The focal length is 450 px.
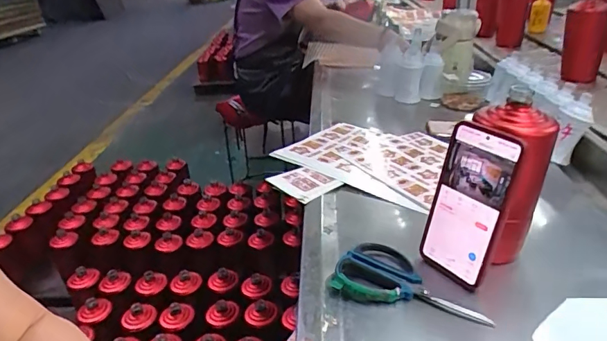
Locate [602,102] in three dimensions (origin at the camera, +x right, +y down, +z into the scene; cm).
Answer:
(67.8, -15.5, 102.0)

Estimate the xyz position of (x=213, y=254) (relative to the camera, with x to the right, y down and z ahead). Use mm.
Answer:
(-259, 241, 1287)

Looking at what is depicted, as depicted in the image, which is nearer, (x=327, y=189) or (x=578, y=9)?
(x=327, y=189)

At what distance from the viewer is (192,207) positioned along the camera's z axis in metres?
1.45

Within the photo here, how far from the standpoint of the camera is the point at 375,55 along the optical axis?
1242mm

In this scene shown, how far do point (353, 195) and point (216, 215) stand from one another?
829 mm

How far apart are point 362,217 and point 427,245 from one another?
141mm

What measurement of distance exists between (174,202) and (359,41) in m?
0.77

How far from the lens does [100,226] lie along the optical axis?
1373mm

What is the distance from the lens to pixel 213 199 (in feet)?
4.86

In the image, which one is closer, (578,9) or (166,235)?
(578,9)

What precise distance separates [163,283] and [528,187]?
37.00 inches

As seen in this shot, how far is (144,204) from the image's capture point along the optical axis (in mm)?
1465

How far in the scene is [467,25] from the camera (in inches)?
41.64

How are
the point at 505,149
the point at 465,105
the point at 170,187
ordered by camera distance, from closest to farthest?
the point at 505,149
the point at 465,105
the point at 170,187

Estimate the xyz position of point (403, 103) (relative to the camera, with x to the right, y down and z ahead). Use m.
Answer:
(0.234, -0.156, 1.053)

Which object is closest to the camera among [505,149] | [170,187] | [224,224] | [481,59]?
[505,149]

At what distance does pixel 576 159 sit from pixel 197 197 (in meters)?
1.11

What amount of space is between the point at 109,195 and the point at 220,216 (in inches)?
15.60

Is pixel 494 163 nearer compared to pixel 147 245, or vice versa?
pixel 494 163

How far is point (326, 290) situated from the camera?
0.47 metres

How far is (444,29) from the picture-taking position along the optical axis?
3.433 feet

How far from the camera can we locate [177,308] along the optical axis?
1.03m
